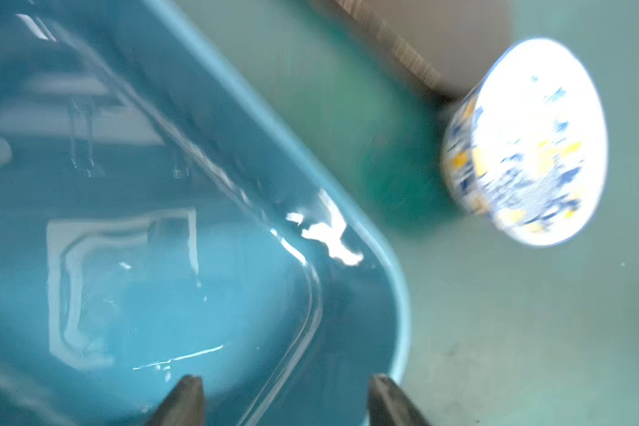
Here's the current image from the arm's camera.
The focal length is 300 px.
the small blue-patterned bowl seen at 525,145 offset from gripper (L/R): right by 176 mm
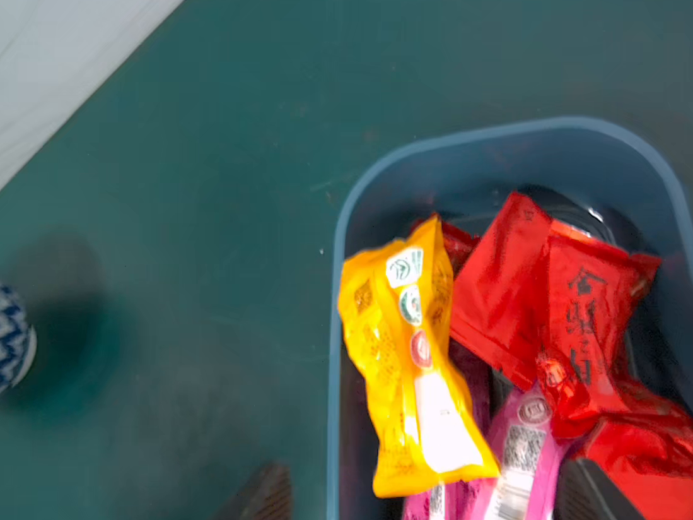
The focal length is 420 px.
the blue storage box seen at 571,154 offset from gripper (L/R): right by 86 mm
